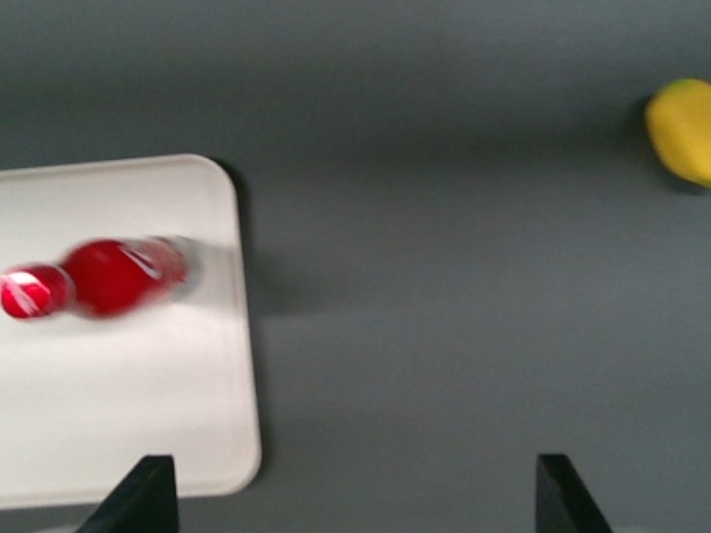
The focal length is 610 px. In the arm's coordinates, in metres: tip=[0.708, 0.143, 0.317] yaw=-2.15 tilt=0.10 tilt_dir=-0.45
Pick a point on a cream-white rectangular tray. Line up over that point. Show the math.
Cream-white rectangular tray: pixel (64, 414)
Where the gripper would land: (384, 312)
Error right in the picture ≈ -0.259 m
Error up in the picture ≈ -0.079 m
Picture right, in the arm's axes = (cos(yaw), sin(yaw)) = (cos(-2.15), sin(-2.15)) = (-0.547, -0.837)
Picture up, in the arm's axes = (-sin(yaw), cos(yaw)) = (0.837, -0.547)
Move = error right × picture right + error up × picture up = -0.259 × (-0.547, -0.837) + (-0.079) × (0.837, -0.547) = (0.076, 0.260) m
New position = tip + move = (0.708, 0.143) + (0.076, 0.260) = (0.784, 0.403) m
Distance to move = √(0.076² + 0.260²) = 0.271 m
Lined up already (within 0.02 m)? 0.271 ≥ 0.02, so no
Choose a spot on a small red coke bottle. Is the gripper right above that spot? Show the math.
Small red coke bottle: pixel (103, 279)
Where the gripper would land: (384, 312)
Error right in the picture ≈ -0.156 m
Error up in the picture ≈ 0.038 m
Picture right, in the arm's axes = (cos(yaw), sin(yaw)) = (cos(-2.15), sin(-2.15)) = (-0.547, -0.837)
Picture up, in the arm's axes = (-sin(yaw), cos(yaw)) = (0.837, -0.547)
Move = error right × picture right + error up × picture up = -0.156 × (-0.547, -0.837) + 0.038 × (0.837, -0.547) = (0.117, 0.110) m
New position = tip + move = (0.708, 0.143) + (0.117, 0.110) = (0.825, 0.253) m
Distance to move = √(0.117² + 0.110²) = 0.161 m
Lined up (within 0.02 m)? 0.161 ≥ 0.02, so no
